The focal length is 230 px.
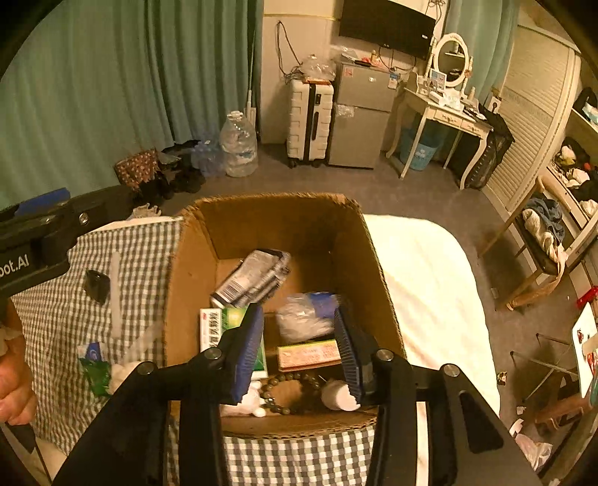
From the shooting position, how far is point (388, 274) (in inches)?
16.02

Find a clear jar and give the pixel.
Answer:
(304,318)

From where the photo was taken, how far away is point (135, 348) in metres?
0.293

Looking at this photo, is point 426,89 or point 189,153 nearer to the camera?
point 426,89

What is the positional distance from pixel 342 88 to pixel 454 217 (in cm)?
123.7

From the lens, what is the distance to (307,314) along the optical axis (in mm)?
277

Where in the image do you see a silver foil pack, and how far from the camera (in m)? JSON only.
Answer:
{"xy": [253, 278], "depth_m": 0.346}

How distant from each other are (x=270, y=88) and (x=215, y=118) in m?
0.541

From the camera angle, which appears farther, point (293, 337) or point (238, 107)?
point (238, 107)

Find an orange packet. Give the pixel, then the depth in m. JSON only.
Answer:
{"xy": [308, 354], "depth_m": 0.250}

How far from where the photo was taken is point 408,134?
5.076 ft

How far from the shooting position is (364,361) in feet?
0.249

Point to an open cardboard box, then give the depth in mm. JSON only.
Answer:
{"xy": [194, 261], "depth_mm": 277}

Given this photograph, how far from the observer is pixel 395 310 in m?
0.368

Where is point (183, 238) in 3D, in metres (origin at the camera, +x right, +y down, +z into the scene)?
(-0.135, -0.014, 0.246)

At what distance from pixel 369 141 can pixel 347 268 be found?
145.8 cm

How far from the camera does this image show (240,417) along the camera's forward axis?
240 millimetres

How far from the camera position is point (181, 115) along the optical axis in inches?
60.10

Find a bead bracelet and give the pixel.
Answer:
[287,388]

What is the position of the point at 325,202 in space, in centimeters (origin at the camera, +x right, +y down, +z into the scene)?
(3.5, -6.3, 30.0)

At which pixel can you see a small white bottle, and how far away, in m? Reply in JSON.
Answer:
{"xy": [337, 398], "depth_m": 0.211}

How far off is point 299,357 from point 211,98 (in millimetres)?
1965

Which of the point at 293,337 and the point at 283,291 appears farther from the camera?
the point at 283,291
